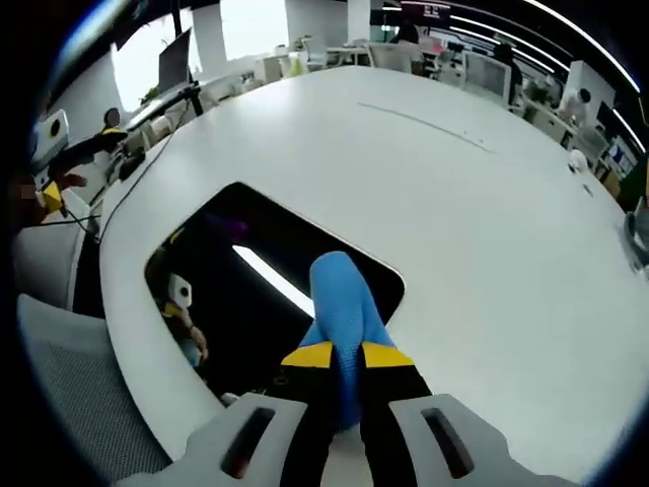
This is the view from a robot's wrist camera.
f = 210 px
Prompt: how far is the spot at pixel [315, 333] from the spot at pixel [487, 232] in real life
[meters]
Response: 0.190 m.

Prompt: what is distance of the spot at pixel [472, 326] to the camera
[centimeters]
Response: 13.4 cm.

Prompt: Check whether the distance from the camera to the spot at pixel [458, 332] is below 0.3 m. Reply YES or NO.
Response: YES.

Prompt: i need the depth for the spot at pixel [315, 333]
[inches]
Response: 4.9 in.

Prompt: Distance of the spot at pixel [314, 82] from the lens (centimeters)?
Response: 53.5 cm.

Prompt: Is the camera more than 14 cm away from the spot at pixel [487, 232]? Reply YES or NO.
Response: YES.

